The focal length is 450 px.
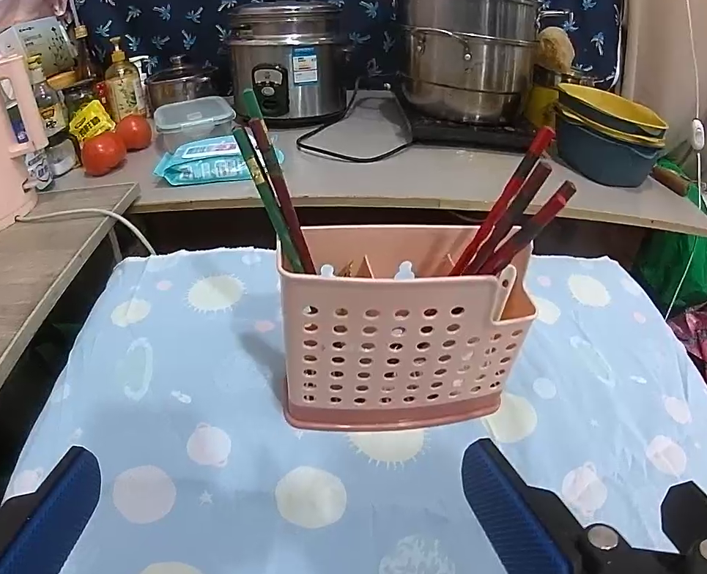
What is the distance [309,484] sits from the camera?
0.30 meters

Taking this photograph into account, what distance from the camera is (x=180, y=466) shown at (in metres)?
0.30

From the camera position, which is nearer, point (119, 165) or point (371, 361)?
point (371, 361)

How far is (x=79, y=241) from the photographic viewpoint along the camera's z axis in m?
0.48

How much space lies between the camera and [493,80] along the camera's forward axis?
746 mm

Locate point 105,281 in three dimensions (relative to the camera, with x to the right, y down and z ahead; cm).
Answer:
(-34.8, -1.1, 56.8)

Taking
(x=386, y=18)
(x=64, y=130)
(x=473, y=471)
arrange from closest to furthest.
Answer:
1. (x=473, y=471)
2. (x=64, y=130)
3. (x=386, y=18)

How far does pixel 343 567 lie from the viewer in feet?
0.83

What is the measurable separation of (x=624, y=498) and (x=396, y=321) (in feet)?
0.82

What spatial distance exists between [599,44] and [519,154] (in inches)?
18.68

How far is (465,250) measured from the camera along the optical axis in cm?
31.4

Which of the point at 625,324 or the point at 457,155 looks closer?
the point at 625,324

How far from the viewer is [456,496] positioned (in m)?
0.30

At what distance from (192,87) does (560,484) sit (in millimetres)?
1048

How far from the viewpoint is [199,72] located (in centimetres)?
95.3

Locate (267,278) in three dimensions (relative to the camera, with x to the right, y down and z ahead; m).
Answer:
(-0.095, -0.010, 0.496)

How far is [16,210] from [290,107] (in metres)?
0.54

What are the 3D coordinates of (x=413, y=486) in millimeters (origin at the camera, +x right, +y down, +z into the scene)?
(48, 144, 306)

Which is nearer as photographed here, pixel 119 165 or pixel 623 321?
pixel 623 321

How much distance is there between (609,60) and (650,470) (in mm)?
1025

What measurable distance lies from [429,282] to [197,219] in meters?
0.51

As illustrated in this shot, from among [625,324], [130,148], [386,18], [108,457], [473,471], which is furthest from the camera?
[386,18]

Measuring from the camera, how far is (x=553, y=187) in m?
0.71
